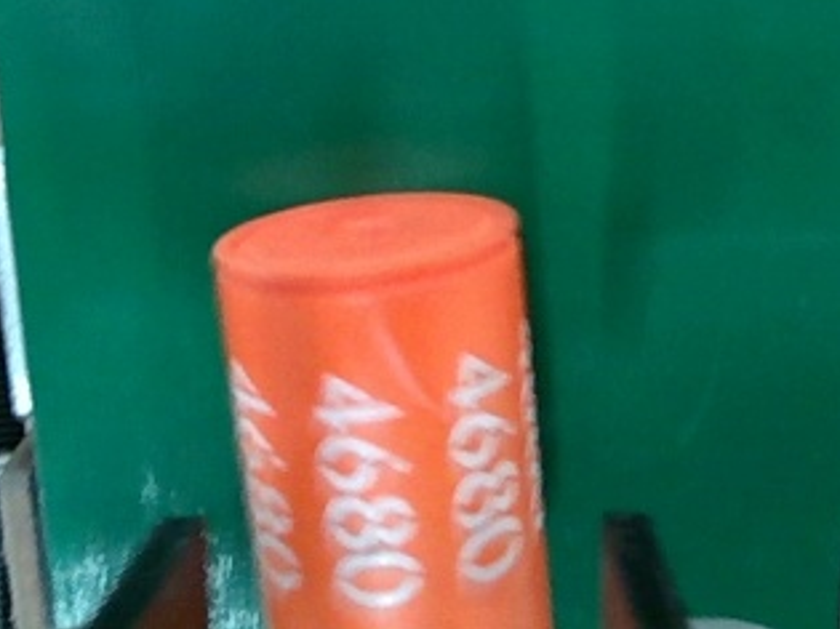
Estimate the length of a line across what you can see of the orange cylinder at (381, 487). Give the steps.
Actual size ≈ 4.3 cm
Edge pixels: (250, 504), (538, 468)
Apparent size = √((538 − 250)² + (504 − 468)²) = 290 px
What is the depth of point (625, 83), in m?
0.174
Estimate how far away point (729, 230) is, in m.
0.181
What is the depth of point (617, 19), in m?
0.172
